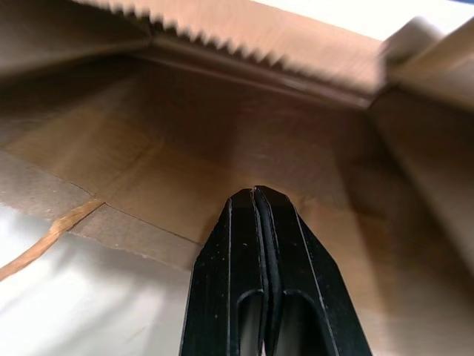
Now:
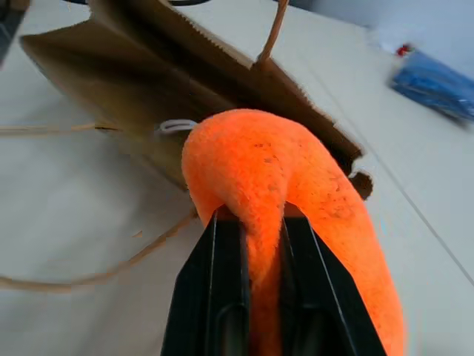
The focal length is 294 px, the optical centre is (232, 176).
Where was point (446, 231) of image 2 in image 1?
out of view
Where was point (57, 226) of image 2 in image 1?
out of view
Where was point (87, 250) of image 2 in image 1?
out of view
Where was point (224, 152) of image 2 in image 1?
moved
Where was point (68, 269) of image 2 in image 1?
out of view
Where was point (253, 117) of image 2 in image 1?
moved
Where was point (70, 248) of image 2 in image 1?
out of view
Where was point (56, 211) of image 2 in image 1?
out of view
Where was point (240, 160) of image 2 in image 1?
moved
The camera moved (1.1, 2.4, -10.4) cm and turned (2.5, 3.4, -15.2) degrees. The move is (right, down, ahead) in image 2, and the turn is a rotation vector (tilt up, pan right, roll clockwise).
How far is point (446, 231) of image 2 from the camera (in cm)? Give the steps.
Match in image 1: out of view, so can't triangulate
Depth by eye ≈ 28.5 cm
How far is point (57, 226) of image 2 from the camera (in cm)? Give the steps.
Match in image 1: out of view, so can't triangulate
Depth by eye ≈ 17.5 cm
